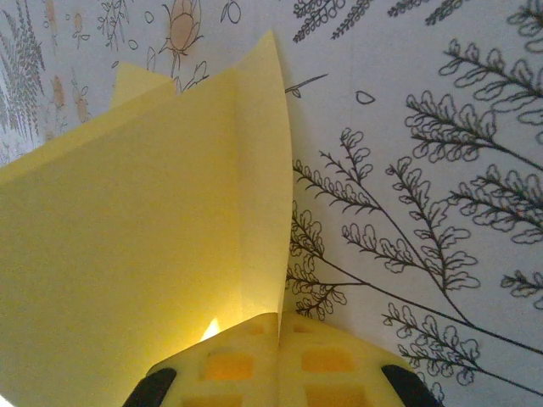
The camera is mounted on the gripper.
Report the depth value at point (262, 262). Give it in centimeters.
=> The depth is 9.3cm.
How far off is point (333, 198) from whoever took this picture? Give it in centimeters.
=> Maybe 7.6cm.
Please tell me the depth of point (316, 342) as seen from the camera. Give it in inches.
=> Somewhere near 2.9in.
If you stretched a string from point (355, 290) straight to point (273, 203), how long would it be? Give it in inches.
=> Looks like 1.2in.
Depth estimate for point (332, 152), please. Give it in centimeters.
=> I'd estimate 7.4cm.
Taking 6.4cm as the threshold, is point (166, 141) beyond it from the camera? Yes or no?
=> Yes.
